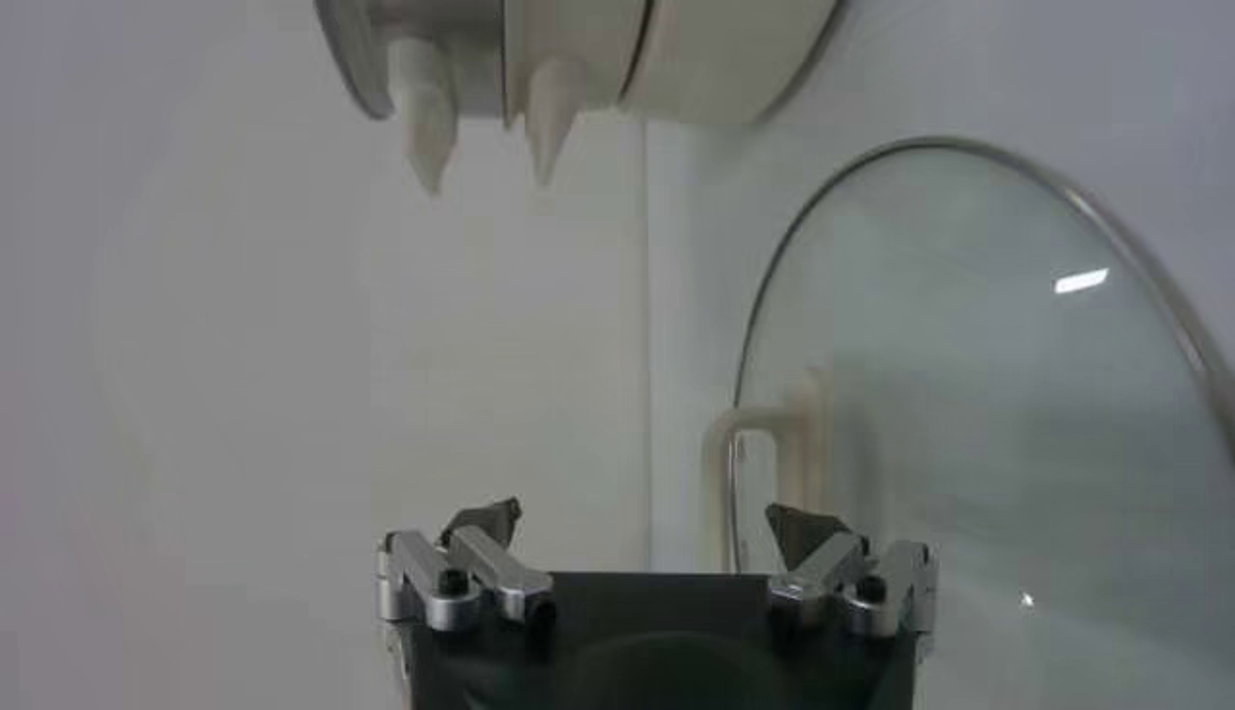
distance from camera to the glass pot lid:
7.4 inches
